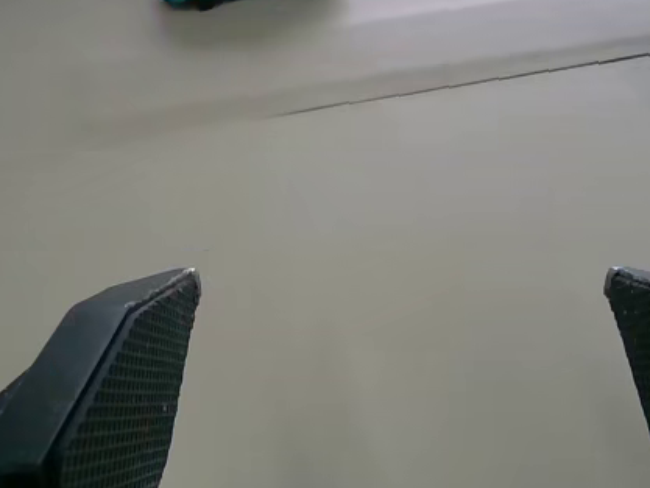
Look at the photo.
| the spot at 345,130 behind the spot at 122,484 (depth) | 19.0 centimeters |
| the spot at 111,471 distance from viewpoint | 6.7 centimeters |
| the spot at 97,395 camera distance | 6.5 centimeters |
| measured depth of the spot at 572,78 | 26.6 centimeters |
